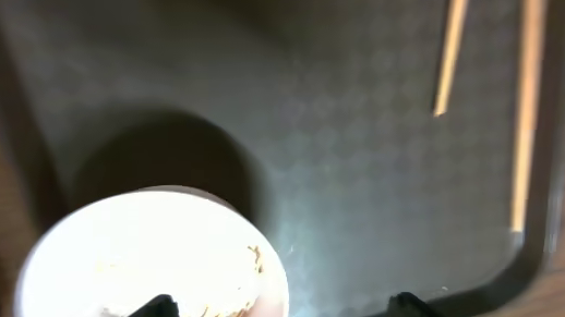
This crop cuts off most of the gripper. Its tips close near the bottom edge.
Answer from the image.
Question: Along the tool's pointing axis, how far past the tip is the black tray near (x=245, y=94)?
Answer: 0.116 m

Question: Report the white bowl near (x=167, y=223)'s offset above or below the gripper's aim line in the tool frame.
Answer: down by 0.030 m

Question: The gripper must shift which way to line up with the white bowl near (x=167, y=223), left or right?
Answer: left

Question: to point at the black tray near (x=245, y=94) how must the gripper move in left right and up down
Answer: left by 0.018 m and up by 0.035 m

